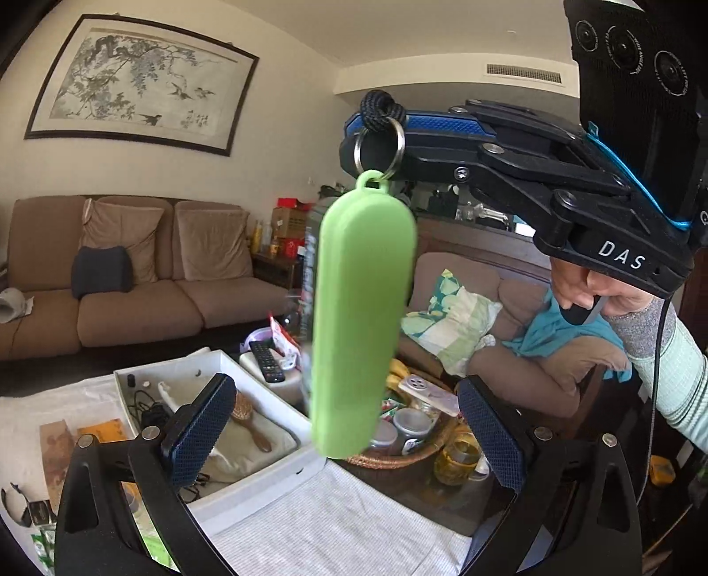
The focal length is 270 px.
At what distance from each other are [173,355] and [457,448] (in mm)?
1213

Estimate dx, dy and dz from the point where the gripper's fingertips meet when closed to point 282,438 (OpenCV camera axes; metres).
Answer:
(-0.134, 0.258, 0.360)

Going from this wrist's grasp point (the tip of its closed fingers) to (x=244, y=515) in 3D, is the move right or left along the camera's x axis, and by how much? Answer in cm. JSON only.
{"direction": "left", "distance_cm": 16.9}

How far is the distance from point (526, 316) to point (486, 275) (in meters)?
0.396

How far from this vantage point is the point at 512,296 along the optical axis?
4.881 feet

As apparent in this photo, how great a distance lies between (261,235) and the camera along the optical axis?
2208 millimetres

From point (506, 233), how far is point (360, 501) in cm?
192.0

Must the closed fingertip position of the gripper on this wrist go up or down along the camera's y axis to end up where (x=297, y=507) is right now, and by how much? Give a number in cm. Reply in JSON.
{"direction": "down", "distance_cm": 34.7}

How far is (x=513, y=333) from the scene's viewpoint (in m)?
1.425

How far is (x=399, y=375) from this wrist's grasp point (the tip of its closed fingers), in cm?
64.3

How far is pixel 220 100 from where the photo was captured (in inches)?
61.55

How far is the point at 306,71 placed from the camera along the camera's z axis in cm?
207.1

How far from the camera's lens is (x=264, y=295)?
153.9 cm

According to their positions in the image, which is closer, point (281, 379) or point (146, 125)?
point (281, 379)

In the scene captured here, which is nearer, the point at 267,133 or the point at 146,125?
the point at 146,125

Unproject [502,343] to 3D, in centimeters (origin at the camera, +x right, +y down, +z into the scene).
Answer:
(90.1, 28.4, 140.0)

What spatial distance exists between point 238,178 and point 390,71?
184.0 cm

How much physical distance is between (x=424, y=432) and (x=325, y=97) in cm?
309.6

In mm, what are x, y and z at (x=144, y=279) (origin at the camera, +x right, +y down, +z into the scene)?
(-1165, -84, 1244)

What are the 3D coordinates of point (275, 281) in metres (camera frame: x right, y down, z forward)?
(-0.493, -0.088, 1.810)

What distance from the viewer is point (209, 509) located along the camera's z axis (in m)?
0.249

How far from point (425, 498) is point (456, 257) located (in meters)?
1.593

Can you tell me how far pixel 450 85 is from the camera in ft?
5.887

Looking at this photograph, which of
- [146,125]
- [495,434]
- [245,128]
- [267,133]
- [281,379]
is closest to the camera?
[495,434]

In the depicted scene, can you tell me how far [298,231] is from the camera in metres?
2.389

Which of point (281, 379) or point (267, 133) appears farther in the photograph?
point (267, 133)

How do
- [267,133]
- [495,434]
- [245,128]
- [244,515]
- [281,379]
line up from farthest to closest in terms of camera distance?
[267,133] > [245,128] > [281,379] > [244,515] > [495,434]
